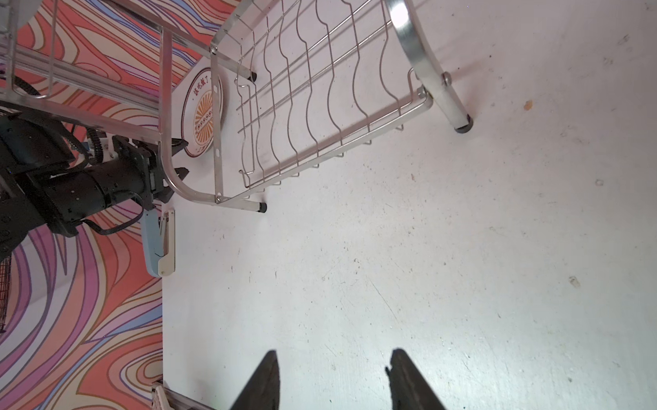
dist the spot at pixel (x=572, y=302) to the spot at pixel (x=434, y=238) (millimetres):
108
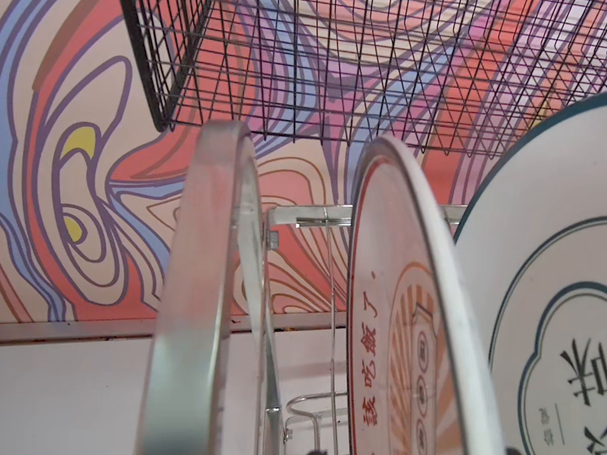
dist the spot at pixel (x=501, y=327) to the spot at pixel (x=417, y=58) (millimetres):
265
